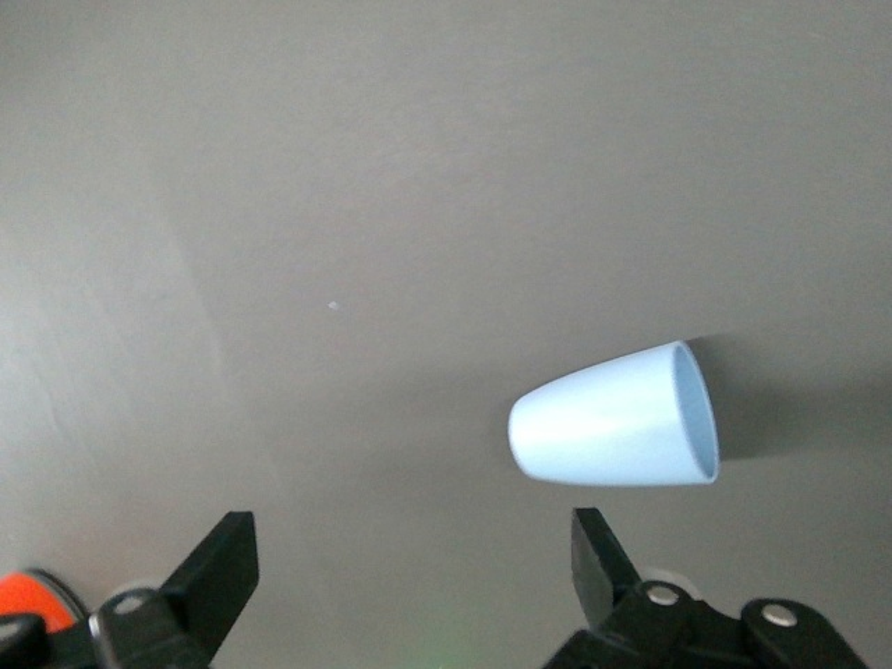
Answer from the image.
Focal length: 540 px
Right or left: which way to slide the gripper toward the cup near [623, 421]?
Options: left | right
right
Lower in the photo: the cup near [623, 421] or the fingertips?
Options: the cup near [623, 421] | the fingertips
the fingertips
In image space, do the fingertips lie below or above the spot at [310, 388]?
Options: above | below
below
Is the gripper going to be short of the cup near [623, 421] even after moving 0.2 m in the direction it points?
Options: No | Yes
No
